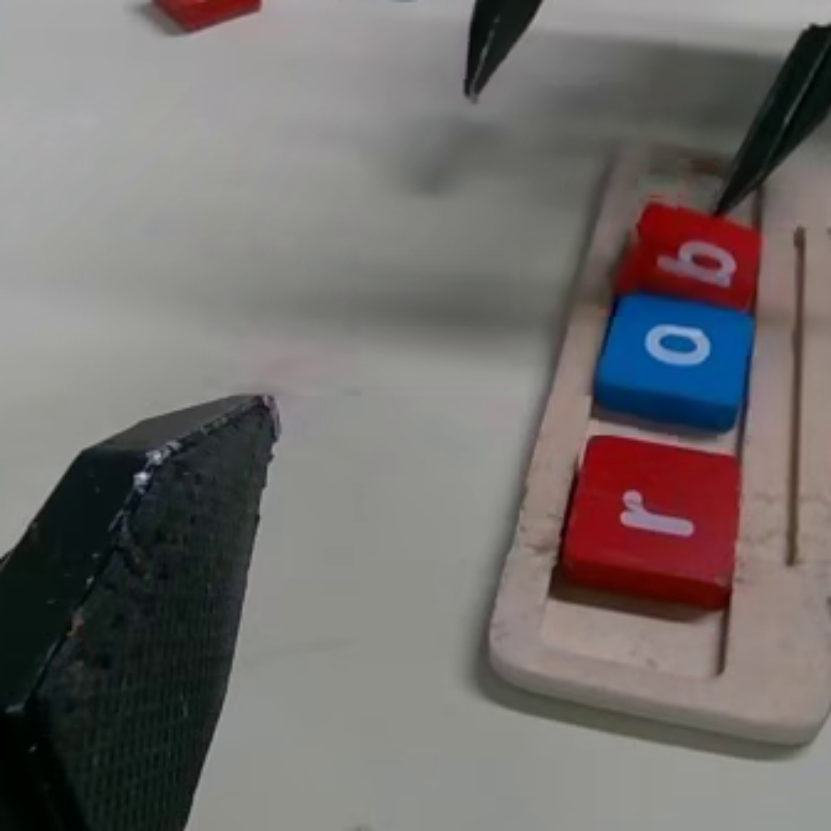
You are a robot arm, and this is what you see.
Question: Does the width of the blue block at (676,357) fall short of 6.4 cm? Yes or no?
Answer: yes

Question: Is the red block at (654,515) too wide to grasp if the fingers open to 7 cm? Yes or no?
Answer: no

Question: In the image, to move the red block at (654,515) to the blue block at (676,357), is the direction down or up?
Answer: up

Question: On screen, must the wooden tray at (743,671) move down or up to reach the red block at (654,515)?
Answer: up

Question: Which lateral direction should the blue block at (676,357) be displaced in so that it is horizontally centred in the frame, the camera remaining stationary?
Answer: left

